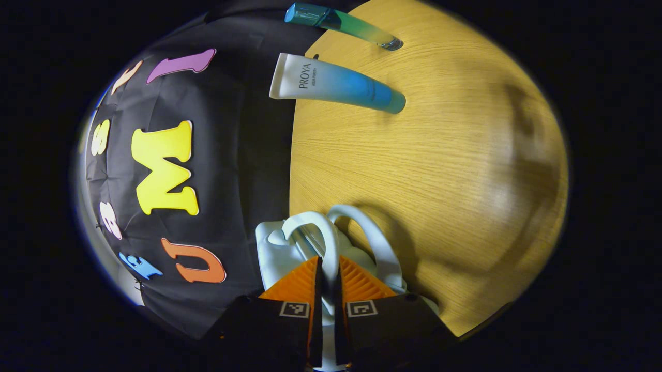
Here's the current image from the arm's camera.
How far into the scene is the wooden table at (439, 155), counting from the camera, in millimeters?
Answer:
About 109 millimeters.
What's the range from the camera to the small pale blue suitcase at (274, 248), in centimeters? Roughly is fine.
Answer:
17 centimeters.
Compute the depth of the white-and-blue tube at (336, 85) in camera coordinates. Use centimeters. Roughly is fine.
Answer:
Approximately 10 centimeters.
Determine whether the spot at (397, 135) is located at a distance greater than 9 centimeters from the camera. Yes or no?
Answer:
yes
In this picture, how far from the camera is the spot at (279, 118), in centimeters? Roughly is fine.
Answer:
48 centimeters from the camera.
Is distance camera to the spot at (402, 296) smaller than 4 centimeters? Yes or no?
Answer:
no
